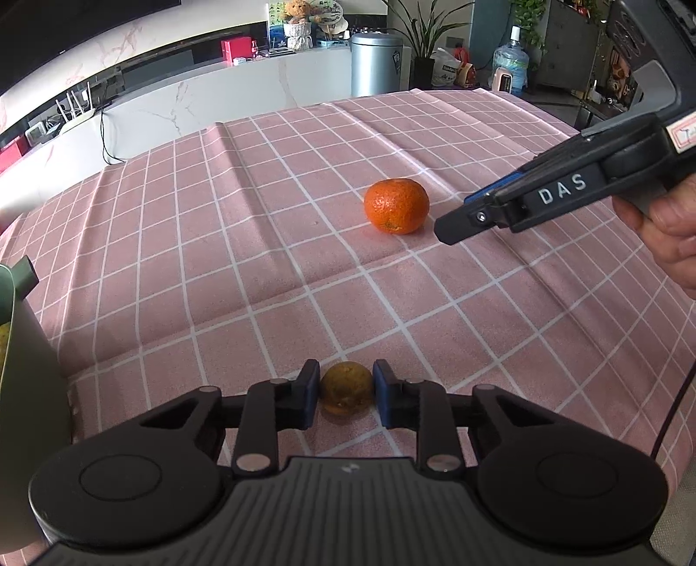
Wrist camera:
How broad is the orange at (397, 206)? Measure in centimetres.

4.7 cm

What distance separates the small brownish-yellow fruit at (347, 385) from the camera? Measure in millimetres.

140 mm

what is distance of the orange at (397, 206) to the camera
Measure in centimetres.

21.2 cm

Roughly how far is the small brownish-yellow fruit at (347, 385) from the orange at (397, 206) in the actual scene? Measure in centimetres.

12.7 cm

